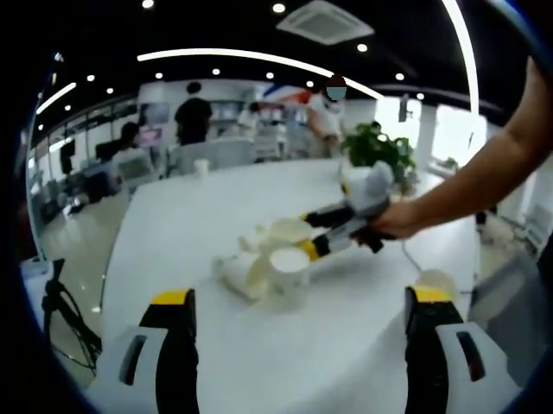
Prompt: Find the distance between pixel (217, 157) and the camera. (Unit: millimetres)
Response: 1136 millimetres

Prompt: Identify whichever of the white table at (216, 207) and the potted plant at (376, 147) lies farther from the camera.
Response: The potted plant

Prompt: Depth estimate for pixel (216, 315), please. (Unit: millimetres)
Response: 238 millimetres

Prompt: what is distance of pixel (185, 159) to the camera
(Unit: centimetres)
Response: 99.8 centimetres

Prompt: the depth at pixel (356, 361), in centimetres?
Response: 18.1 centimetres

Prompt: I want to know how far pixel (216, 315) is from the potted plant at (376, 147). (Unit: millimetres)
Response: 894 millimetres

